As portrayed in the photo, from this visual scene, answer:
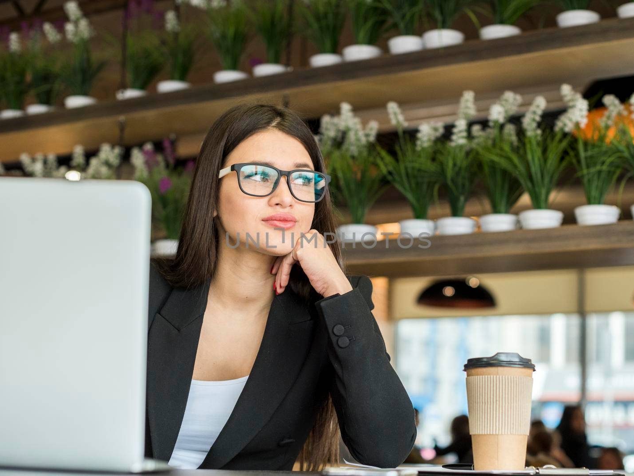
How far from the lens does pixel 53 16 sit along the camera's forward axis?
5.49 m

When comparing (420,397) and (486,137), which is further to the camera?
(420,397)

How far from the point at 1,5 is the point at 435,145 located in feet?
14.0

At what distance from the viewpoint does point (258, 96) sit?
3.12 meters

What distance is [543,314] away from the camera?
9.64 m

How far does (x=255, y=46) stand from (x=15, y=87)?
2067 mm

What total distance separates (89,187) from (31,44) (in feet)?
12.7

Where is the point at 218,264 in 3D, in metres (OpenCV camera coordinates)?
(-0.22, 0.06, 1.74)

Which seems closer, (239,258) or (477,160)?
(239,258)

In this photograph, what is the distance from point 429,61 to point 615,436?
7737mm

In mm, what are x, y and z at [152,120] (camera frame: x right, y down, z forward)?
(-789, -567, 3751)

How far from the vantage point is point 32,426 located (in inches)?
30.9

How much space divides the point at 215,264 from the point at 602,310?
842 centimetres

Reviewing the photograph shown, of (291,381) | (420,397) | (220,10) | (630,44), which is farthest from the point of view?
(420,397)

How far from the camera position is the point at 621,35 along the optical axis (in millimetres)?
2661

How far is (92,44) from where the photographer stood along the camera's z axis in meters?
5.89

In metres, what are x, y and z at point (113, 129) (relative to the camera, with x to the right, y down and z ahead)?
(-1.02, -0.54, 3.89)

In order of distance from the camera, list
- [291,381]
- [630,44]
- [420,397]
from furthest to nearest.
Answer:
1. [420,397]
2. [630,44]
3. [291,381]

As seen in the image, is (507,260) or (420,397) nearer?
(507,260)

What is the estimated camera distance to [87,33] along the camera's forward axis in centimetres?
403

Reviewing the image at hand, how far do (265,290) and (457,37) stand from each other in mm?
1739

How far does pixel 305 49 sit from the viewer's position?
5.58 m

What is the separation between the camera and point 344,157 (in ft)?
10.4
